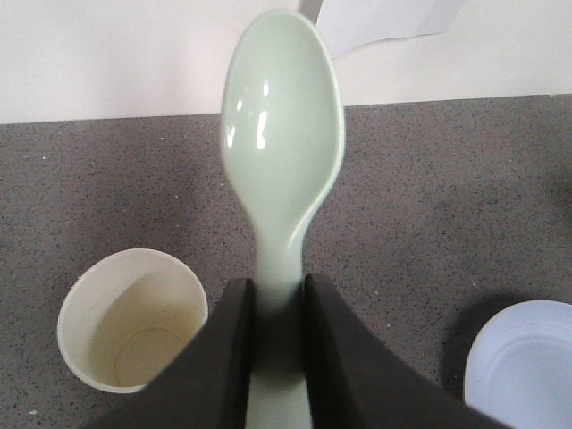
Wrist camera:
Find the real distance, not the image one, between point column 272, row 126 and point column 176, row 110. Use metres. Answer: ~0.43 m
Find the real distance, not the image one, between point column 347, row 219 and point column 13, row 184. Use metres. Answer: ~0.35 m
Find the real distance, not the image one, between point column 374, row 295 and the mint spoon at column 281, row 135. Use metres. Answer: ~0.35 m
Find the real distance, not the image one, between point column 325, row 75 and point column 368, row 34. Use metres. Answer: ~0.36 m
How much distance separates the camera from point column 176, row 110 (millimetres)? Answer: ~530 mm
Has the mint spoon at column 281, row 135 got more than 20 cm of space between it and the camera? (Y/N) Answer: N
